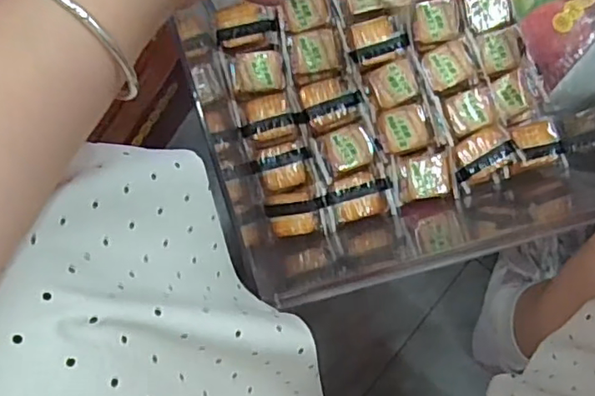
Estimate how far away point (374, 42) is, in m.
0.528
